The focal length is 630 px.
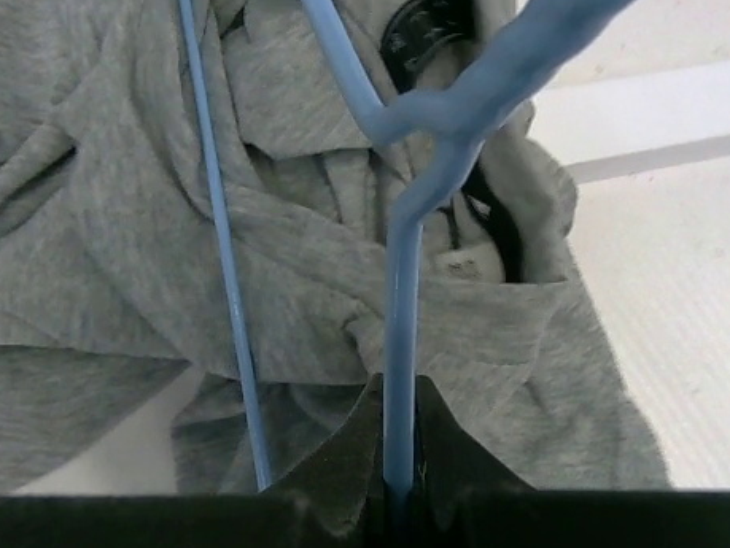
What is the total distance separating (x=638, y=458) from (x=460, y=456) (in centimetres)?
11.5

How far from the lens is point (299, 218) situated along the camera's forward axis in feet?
0.570

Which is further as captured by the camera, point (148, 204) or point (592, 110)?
point (592, 110)

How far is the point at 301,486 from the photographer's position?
0.081 m

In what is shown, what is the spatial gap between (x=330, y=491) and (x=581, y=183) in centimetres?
17.2

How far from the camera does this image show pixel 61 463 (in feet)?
0.603

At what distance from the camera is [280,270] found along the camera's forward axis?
0.182 meters

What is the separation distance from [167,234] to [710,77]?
7.50 inches

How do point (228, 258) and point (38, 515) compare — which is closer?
point (38, 515)

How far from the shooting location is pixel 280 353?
176mm

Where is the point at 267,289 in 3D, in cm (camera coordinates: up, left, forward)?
(-0.5, 2.8, 17.9)

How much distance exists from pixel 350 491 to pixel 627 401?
0.134 meters

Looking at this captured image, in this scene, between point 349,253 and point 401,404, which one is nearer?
point 401,404

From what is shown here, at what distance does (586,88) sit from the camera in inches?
8.26

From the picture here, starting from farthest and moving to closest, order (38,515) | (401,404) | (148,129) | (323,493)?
(148,129) → (401,404) → (323,493) → (38,515)

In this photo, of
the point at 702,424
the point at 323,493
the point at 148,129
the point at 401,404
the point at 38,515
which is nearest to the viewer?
the point at 38,515

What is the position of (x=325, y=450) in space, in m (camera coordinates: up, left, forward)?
(-0.027, 0.006, 0.096)

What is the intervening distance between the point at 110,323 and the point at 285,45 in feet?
0.296

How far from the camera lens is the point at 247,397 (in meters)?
0.172

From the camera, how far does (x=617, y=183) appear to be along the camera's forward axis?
0.220 m

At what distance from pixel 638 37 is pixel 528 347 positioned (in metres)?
0.141

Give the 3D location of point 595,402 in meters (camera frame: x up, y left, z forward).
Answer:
(-0.040, -0.070, 0.186)

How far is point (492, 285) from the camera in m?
0.172
